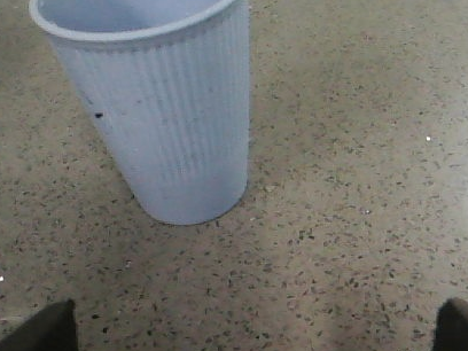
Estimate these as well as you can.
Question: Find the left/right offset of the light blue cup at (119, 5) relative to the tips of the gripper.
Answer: 6.2 cm to the left

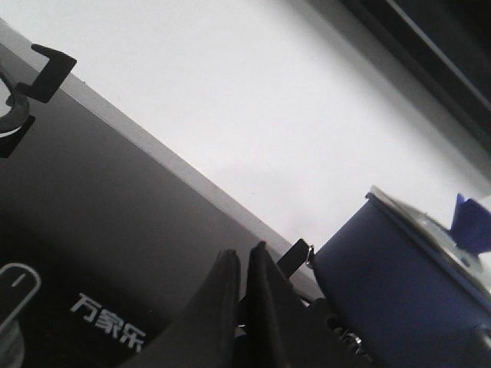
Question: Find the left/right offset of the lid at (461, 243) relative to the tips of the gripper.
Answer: 18.0 cm to the right

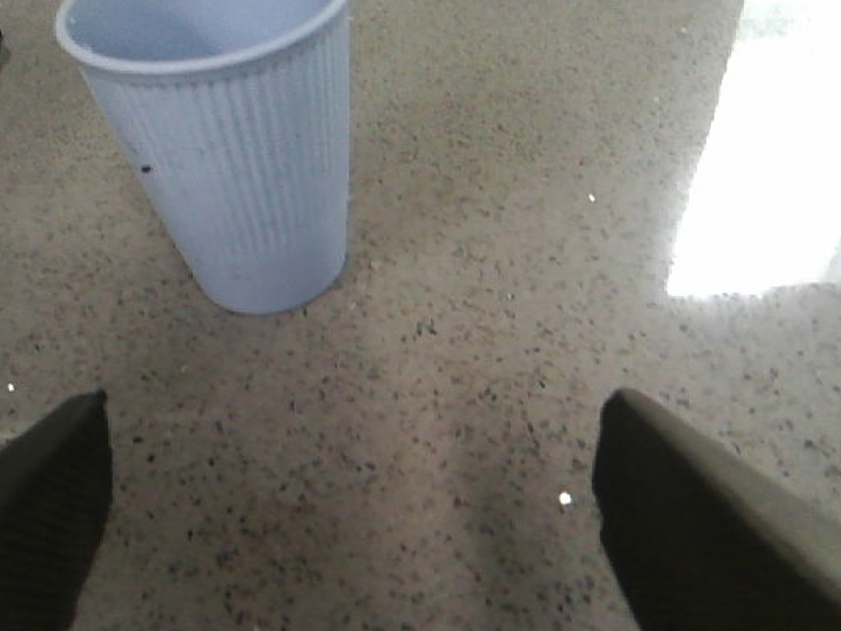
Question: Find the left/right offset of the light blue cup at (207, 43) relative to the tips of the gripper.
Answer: 5.2 cm to the left

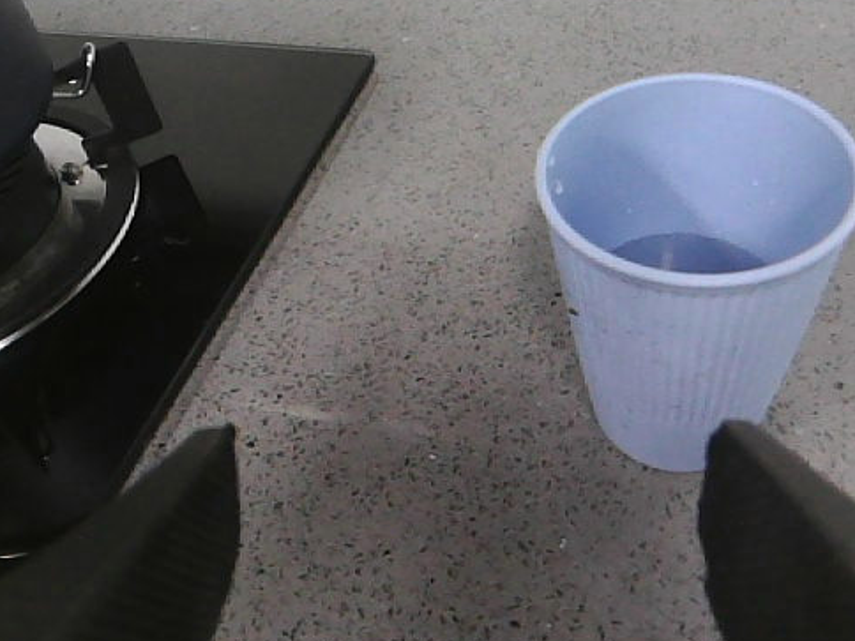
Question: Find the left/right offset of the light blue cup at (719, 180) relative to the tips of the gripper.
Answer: 7.3 cm to the right

